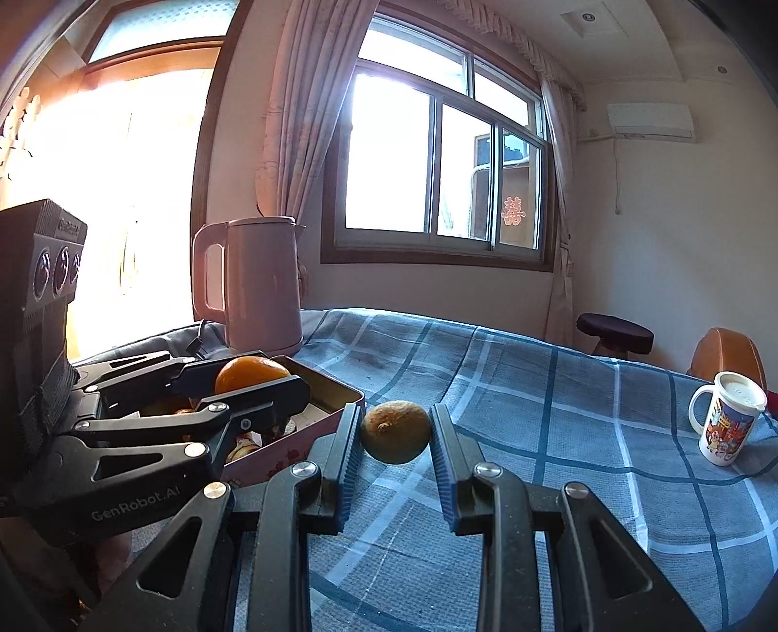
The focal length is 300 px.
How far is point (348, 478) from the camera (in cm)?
8.3
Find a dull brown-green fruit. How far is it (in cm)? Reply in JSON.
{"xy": [395, 431], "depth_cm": 10.2}
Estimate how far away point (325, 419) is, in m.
0.235
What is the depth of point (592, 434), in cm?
28.2
